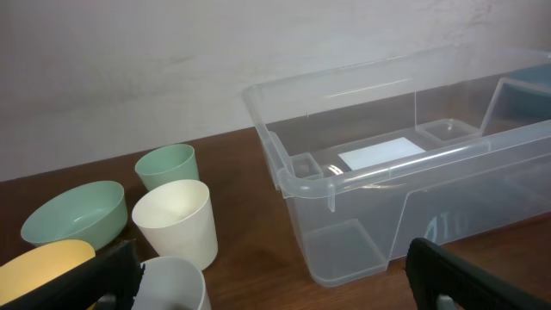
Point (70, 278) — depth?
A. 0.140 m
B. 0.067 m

B.

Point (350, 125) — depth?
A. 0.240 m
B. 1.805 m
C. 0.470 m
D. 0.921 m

C.

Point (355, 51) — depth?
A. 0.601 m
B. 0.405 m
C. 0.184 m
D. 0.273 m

A.

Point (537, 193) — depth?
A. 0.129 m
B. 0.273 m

B.

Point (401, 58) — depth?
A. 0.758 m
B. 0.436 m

B.

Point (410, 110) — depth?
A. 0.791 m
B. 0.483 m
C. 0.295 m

B.

